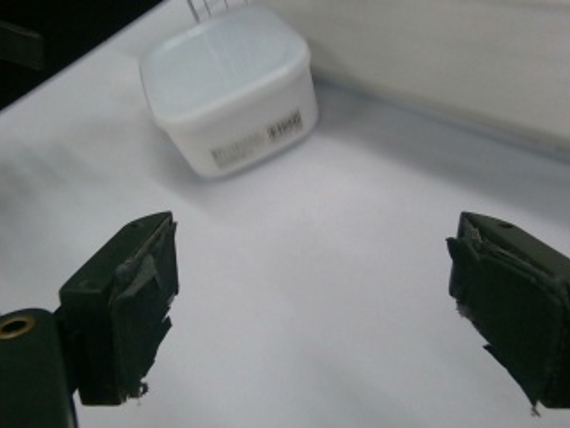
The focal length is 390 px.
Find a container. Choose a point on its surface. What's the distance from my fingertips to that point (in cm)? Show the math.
Where the fingertips would meet: at (311, 236), depth ≈ 11.2 cm
Container: at (228, 84), depth ≈ 24.8 cm
Forward = object depth - fingertip depth = 24.8 - 11.2 = 13.6 cm
Right of the fingertips ≈ -4.2 cm
Down from the fingertips ≈ -8.9 cm
Straight-line distance = sqrt(forward^2 + right^2 + down^2) = sqrt(13.6^2 + (-4.2)^2 + (-8.9)^2) = 16.8 cm
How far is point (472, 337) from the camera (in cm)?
18.2
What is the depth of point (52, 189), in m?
0.339
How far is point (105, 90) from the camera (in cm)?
42.1
